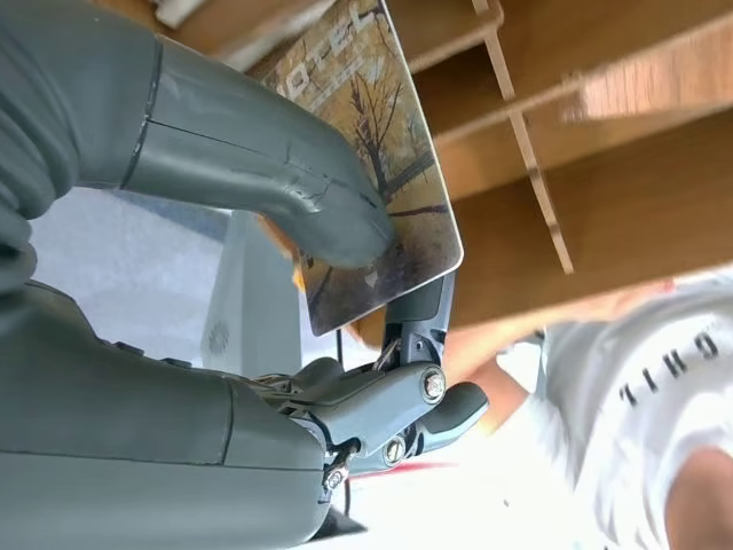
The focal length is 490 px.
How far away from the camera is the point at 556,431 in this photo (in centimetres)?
67.8

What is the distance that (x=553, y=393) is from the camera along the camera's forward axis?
0.73 metres

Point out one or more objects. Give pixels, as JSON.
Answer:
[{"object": "room key", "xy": [384, 149]}]

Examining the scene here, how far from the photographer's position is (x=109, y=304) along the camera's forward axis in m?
2.28

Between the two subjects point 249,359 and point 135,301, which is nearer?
point 249,359

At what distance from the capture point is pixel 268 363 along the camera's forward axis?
1.30m

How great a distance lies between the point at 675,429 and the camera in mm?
646

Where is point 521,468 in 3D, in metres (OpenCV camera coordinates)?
(0.211, 0.263, 0.660)

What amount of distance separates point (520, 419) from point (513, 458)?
0.05m

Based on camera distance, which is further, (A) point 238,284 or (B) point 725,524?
(A) point 238,284

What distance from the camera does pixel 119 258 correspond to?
1.92 meters

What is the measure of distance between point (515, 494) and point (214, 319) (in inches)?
37.26

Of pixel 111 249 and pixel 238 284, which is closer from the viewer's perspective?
pixel 238 284

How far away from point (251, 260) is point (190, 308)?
1208 mm

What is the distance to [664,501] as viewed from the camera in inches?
24.56

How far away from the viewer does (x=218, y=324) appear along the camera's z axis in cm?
133.9

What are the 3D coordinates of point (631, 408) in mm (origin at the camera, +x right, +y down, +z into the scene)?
(368, 185, 670)
